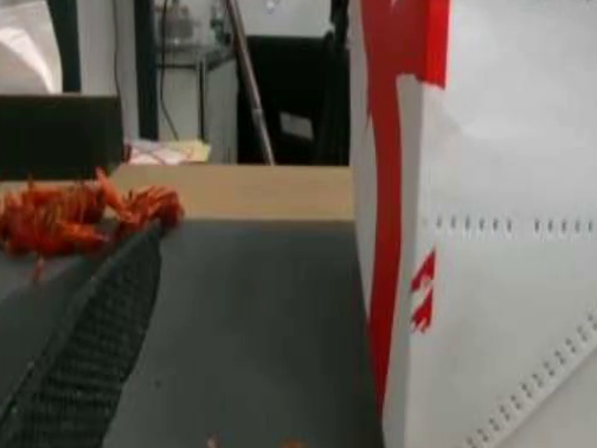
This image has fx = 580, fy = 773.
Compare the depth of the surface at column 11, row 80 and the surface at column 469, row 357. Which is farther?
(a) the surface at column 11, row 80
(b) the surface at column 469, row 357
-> a
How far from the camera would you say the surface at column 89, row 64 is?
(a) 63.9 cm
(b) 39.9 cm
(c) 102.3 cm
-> c
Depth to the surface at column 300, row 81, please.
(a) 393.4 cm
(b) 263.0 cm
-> b
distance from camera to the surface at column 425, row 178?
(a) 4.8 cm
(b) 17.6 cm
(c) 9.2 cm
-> b
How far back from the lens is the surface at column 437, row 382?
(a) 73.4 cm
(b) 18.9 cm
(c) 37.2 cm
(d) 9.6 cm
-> b
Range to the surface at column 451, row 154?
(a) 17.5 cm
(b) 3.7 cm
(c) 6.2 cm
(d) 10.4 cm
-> a
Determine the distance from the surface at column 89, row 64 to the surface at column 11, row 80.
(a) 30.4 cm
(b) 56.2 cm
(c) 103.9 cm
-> a
